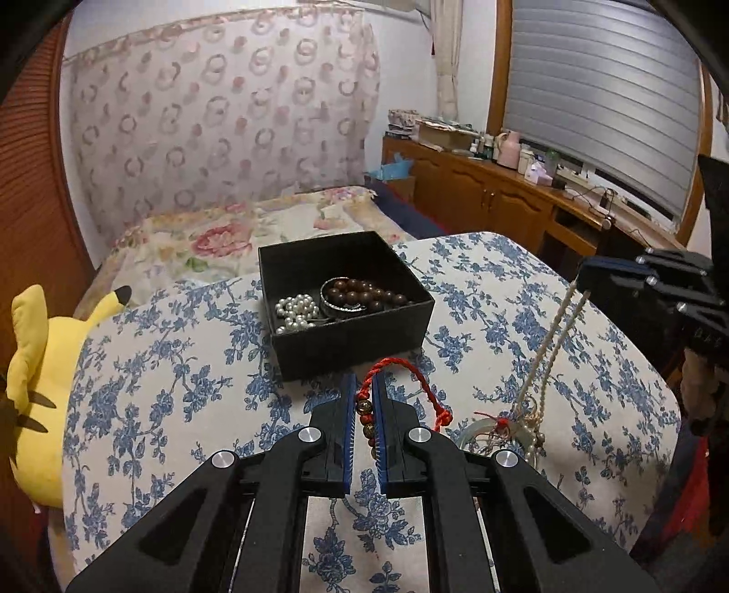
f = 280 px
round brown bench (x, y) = No round brown bench visible.
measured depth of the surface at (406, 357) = 24.6 centimeters.
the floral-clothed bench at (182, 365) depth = 21.8 centimeters.
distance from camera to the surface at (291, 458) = 6.8 centimeters.
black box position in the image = (346, 340)
